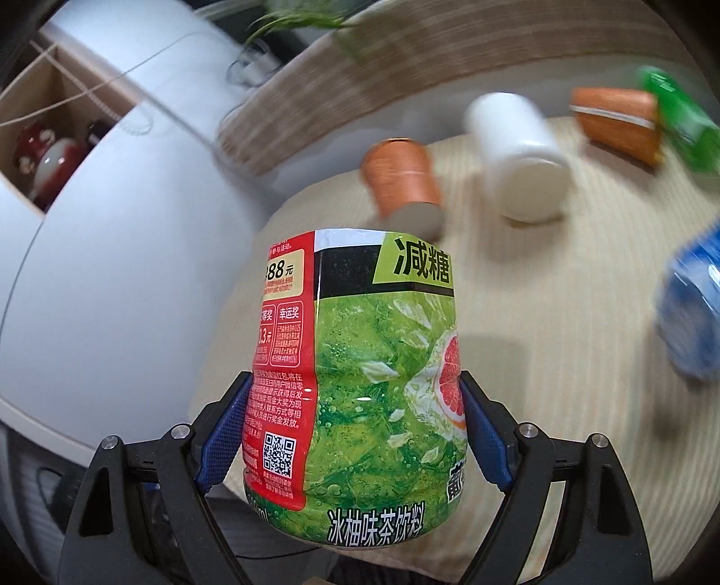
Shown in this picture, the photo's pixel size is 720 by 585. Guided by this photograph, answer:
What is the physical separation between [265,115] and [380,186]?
301 mm

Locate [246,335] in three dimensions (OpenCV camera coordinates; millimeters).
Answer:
(-136, 46, 329)

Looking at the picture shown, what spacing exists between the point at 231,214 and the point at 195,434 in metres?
0.520

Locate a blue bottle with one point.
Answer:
(693, 311)

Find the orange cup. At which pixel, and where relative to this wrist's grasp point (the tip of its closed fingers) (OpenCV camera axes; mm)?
(401,180), offset (35, -128, 69)

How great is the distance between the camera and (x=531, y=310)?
14.6cm

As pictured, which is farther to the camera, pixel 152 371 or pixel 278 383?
pixel 152 371

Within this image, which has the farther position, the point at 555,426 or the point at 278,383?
the point at 555,426

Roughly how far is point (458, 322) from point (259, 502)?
0.512 ft

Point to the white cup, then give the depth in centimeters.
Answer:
(522,158), 12.6 centimeters

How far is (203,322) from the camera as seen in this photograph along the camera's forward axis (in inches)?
18.03

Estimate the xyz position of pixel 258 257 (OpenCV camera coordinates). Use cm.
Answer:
(-15.5, -6.7, 42.4)

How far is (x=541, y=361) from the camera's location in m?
0.129

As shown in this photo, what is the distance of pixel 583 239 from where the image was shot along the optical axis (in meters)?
0.138

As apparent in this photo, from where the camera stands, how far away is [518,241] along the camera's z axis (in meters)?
0.172

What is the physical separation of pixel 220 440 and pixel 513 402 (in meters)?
0.143

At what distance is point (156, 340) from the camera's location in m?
0.386

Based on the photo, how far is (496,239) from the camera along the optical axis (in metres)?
0.184

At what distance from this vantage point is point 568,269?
0.139m

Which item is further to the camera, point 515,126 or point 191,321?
point 191,321
